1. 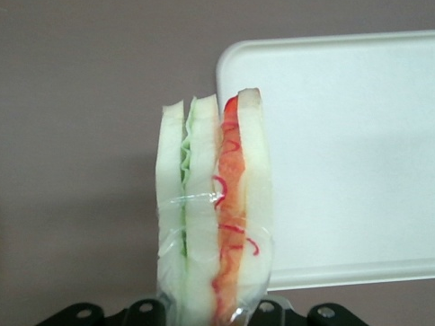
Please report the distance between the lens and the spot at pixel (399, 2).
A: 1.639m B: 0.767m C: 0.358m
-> C
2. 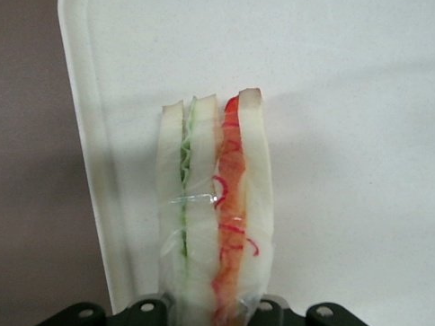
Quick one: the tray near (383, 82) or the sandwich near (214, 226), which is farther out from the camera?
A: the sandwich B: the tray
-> B
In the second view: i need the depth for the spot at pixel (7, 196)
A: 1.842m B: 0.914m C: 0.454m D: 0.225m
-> D
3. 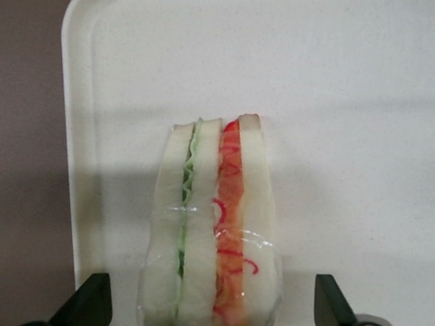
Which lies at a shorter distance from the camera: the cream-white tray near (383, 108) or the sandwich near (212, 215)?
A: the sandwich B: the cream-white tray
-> A
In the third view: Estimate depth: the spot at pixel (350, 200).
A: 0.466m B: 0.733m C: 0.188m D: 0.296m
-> C
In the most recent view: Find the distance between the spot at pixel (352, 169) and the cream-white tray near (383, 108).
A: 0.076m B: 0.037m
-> B
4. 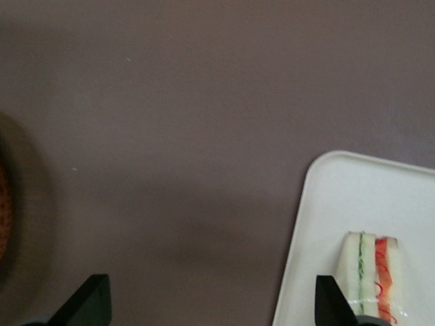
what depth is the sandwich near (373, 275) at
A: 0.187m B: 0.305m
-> B
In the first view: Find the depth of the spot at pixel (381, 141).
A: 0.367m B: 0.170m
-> A
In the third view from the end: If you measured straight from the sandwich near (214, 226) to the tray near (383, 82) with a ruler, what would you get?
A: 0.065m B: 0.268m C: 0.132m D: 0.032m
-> C
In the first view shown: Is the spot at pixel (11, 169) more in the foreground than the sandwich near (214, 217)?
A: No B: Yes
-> A
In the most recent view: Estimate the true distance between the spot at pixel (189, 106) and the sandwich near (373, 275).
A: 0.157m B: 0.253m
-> B
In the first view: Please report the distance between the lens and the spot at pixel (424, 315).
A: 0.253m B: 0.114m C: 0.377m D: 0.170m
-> C
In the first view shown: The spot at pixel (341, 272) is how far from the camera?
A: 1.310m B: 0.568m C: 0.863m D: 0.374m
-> D
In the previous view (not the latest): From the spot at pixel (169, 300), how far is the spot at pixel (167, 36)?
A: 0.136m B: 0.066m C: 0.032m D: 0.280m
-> A
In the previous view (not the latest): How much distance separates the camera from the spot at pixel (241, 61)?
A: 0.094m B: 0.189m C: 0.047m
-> B
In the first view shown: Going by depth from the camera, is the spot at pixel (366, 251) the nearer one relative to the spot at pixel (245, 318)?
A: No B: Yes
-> A
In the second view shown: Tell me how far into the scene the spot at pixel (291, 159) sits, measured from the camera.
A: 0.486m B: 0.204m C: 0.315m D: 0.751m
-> B
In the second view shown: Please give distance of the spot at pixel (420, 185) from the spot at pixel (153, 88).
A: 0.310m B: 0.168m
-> B
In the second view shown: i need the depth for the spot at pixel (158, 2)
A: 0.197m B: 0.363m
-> A
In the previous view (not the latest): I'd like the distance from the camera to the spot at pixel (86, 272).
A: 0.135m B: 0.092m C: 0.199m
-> C
